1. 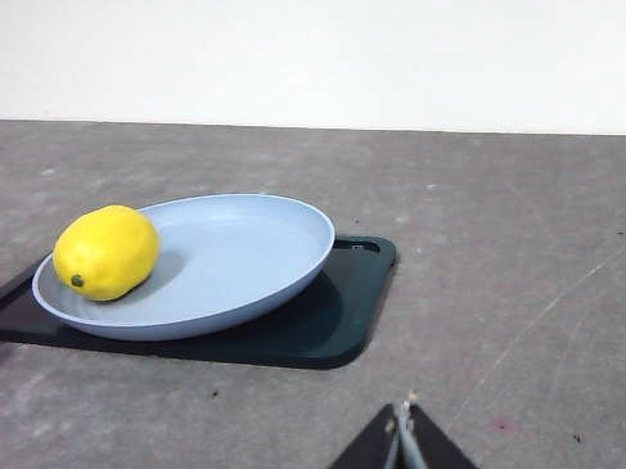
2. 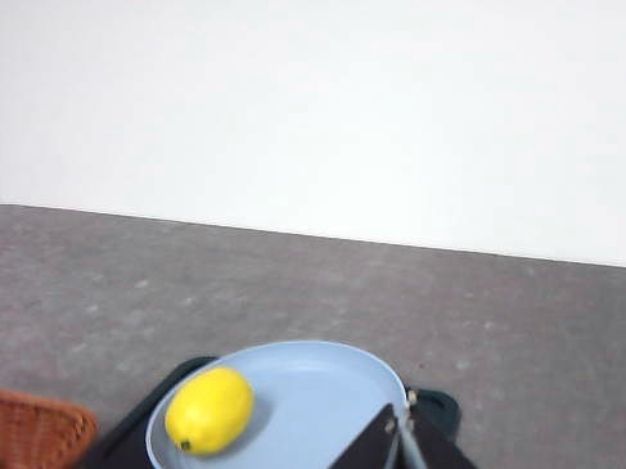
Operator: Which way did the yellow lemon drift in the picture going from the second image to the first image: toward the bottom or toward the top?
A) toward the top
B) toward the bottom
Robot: A
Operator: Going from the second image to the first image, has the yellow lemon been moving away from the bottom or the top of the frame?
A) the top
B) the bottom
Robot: B
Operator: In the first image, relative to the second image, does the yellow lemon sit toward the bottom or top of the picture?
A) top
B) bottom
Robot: A
